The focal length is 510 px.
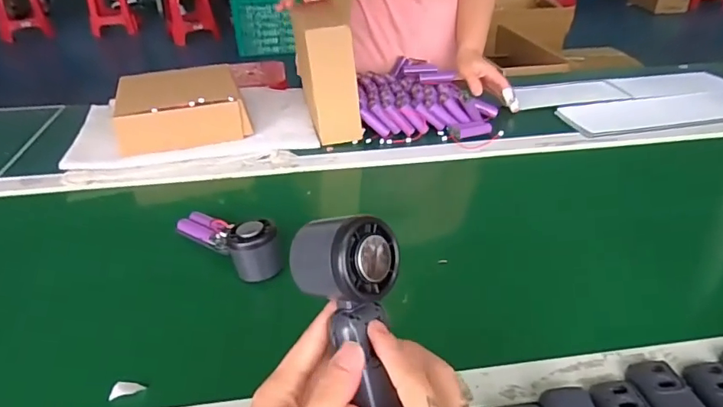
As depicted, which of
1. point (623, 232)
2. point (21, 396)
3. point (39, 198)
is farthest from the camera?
point (623, 232)

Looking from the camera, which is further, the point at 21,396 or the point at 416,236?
the point at 416,236

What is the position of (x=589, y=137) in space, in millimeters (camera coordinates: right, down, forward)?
(387, -113, 861)

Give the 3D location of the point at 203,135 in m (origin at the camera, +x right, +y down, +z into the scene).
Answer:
(-0.255, -0.109, 0.821)

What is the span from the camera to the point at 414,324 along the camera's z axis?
1.384 meters

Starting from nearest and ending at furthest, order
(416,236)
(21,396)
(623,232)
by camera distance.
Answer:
1. (21,396)
2. (623,232)
3. (416,236)

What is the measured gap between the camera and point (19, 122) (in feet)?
3.092

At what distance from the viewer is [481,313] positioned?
1.360m

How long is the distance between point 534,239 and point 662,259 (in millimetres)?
282

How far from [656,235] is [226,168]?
0.932m

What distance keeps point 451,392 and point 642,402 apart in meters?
0.214

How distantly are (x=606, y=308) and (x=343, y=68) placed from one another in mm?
895

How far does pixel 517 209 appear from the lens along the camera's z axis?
126.9 centimetres

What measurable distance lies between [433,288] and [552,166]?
44.0 centimetres

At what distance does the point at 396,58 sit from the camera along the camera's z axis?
1010 millimetres

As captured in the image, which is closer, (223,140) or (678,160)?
(223,140)

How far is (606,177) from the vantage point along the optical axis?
45.58 inches

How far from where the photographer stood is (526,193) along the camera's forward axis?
1.247 m

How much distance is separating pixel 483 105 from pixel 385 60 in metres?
0.229

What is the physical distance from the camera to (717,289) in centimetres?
106.0

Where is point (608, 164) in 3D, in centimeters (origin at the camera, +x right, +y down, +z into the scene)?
(55.9, -8.7, 114.7)

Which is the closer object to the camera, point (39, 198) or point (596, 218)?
point (39, 198)

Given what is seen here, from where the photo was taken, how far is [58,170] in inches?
29.76
